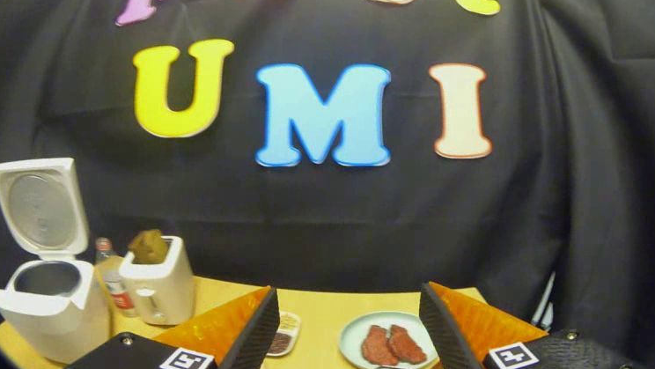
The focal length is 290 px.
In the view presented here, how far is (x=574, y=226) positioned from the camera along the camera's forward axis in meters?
0.565

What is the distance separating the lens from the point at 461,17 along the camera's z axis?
0.644 metres

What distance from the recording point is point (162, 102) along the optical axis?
0.661 meters

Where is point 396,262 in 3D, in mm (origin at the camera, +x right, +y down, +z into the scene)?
(185, 243, 728)

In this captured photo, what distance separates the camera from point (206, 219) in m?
0.718

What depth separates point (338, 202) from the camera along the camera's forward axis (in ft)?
2.328

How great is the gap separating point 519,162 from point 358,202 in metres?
0.494

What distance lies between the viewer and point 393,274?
28.83 inches

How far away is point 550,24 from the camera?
602 mm

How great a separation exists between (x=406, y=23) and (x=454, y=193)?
553 mm

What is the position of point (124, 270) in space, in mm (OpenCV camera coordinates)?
(-408, 199, 435)

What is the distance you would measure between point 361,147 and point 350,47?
0.303m

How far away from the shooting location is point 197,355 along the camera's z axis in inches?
2.76

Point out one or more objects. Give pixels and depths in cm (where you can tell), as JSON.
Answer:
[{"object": "plate", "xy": [353, 353], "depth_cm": 41.5}, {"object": "white toaster", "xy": [159, 281], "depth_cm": 44.6}, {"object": "small dish", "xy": [284, 334], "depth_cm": 47.4}, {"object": "rice cooker", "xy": [49, 303]}, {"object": "small bottle", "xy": [111, 281]}]

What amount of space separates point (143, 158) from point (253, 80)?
40.6 centimetres
